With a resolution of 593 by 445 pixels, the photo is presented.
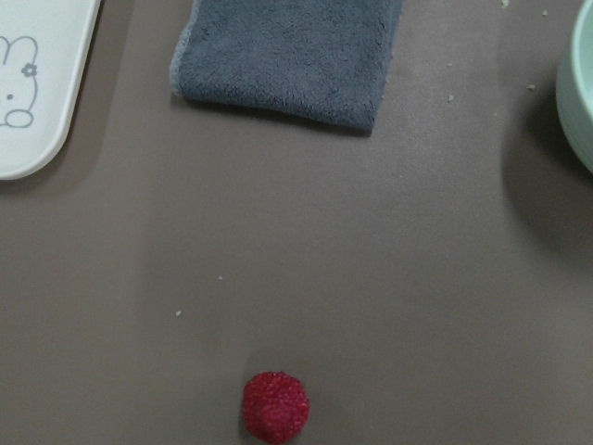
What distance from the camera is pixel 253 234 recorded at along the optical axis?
24.0 centimetres

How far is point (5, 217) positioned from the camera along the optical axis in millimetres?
252

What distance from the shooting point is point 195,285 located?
0.773ft

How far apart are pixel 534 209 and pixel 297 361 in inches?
5.92

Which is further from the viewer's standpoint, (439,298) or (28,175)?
(28,175)

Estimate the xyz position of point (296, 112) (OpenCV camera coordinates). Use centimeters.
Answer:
(0.0, -6.2, 24.6)

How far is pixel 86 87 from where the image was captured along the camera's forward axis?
26.9cm

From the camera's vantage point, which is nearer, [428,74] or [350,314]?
[350,314]

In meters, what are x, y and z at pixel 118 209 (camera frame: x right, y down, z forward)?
(-0.104, -0.007, 0.249)

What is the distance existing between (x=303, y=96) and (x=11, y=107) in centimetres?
18.4

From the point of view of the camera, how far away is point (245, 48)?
0.829 ft

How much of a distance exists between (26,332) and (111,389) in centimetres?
6.0

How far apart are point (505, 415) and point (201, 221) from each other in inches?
7.36

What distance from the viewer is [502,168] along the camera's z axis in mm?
238

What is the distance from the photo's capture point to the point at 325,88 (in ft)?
0.799

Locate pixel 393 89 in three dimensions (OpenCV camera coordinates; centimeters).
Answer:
(5.7, -7.8, 25.4)

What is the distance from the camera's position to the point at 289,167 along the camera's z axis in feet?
0.811

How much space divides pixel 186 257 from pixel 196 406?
78 millimetres

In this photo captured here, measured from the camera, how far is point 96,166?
25.6 cm

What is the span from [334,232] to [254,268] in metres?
0.049
